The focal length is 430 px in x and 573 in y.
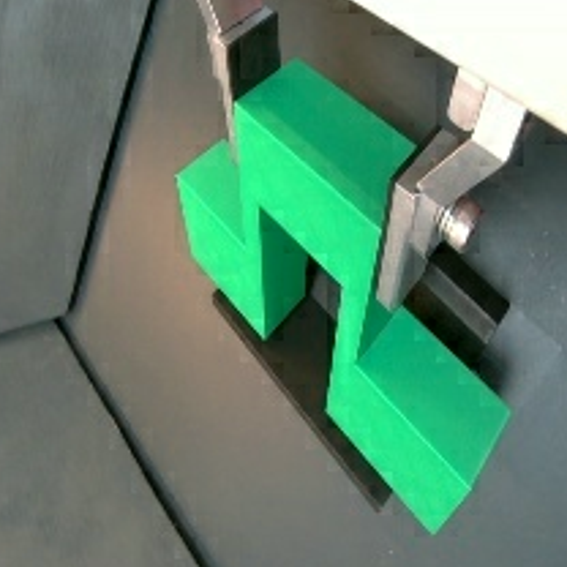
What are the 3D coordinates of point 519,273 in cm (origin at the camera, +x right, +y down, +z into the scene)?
(10.5, -0.3, 18.6)

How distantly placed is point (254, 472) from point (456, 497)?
157 mm

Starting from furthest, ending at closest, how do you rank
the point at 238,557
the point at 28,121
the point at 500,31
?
the point at 28,121, the point at 238,557, the point at 500,31

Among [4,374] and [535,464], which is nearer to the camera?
[535,464]

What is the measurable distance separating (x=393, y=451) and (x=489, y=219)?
9.1 cm

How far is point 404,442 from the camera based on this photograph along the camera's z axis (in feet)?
0.52

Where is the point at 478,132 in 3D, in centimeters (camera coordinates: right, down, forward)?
(4.4, -2.5, 9.4)

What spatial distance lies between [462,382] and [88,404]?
30.3 centimetres

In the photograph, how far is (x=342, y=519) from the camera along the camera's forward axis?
0.796ft

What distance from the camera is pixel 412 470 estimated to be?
0.16 m

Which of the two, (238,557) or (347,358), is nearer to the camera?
(347,358)

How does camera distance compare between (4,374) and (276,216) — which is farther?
(4,374)

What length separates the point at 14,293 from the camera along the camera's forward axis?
1.186 ft

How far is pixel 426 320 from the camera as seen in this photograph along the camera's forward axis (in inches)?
8.00

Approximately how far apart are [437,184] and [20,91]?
0.31 metres

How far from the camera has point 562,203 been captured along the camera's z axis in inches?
6.89

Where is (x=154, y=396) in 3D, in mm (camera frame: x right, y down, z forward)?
(-98, 65, 326)

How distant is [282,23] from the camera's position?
245mm

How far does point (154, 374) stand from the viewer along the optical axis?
324mm

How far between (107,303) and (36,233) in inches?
2.70

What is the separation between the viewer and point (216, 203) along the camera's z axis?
7.98 inches

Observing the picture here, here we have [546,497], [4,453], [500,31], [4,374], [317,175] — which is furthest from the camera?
[4,374]

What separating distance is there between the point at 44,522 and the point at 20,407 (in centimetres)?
7.9
